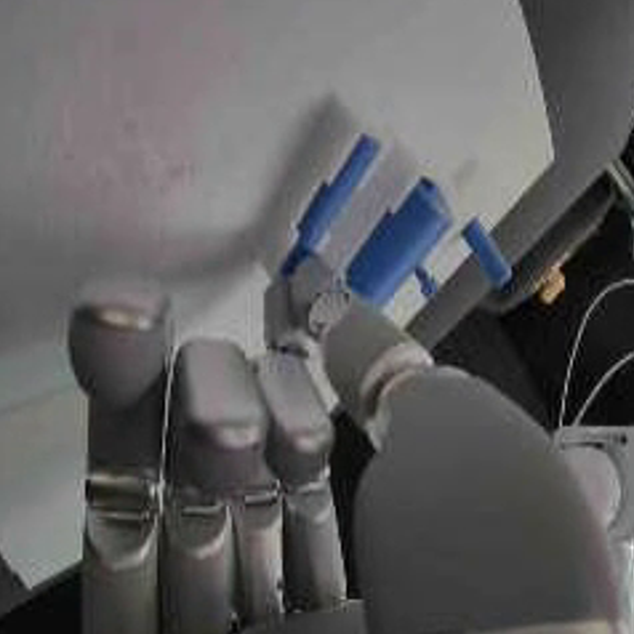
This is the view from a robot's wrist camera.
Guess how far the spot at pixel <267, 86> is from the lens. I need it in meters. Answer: 0.093 metres
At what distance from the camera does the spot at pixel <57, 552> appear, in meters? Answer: 0.199 metres
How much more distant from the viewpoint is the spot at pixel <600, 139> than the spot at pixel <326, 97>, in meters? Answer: 0.241 metres
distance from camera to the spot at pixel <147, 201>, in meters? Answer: 0.095 metres
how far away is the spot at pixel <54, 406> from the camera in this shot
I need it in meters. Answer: 0.120 metres
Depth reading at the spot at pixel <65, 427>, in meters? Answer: 0.131 metres
